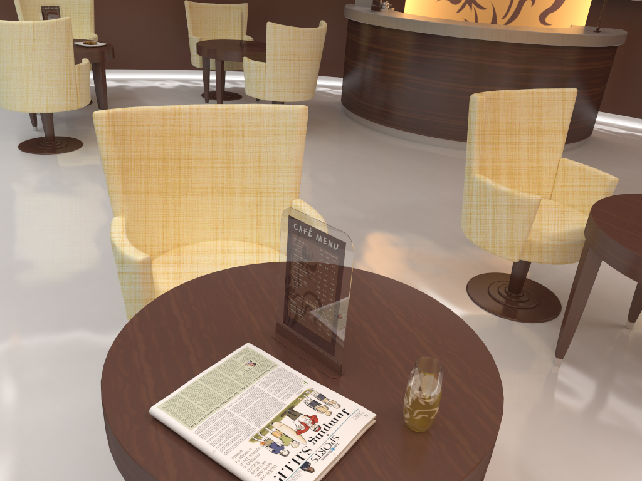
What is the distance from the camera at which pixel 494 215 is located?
245cm

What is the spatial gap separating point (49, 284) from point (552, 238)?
92.8 inches

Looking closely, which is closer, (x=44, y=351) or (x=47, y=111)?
(x=44, y=351)

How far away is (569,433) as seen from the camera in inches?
80.4

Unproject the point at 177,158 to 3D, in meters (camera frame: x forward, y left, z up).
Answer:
(2.03, 0.53, 0.30)

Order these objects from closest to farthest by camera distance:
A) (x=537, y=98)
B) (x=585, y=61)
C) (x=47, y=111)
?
(x=537, y=98)
(x=47, y=111)
(x=585, y=61)

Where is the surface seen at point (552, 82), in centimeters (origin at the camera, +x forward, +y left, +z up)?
(498, -207, 142)

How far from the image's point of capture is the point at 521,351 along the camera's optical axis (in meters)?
2.48

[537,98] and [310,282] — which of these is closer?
[310,282]

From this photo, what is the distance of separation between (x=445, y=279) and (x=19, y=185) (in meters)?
2.86

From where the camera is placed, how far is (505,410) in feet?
6.98

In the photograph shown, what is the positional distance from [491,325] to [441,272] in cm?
51

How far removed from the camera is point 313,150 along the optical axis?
194 inches

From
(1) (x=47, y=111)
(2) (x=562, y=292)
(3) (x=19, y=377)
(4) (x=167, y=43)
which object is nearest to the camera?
(3) (x=19, y=377)

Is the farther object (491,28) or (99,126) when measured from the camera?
(491,28)

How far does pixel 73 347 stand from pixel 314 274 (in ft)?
5.03

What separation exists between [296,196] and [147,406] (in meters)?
1.16

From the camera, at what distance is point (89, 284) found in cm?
271

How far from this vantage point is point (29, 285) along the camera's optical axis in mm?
2659

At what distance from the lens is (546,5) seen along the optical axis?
7.33 m

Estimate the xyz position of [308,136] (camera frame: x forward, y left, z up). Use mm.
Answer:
(5298, 117, 989)

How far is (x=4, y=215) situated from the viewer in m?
3.32

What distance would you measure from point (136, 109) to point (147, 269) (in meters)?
0.59
